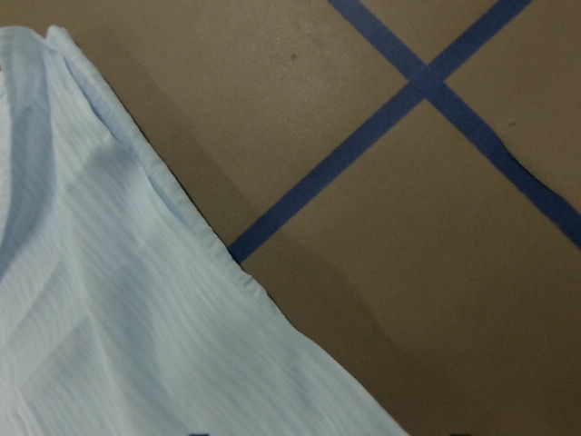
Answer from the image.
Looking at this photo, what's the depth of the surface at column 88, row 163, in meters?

0.201 meters

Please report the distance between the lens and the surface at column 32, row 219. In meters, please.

0.220 meters

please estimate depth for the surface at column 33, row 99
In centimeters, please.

21.7 centimeters

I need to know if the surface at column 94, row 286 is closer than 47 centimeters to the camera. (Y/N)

Y

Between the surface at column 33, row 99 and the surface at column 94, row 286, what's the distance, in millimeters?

104 millimeters

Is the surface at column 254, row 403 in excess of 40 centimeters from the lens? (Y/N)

N

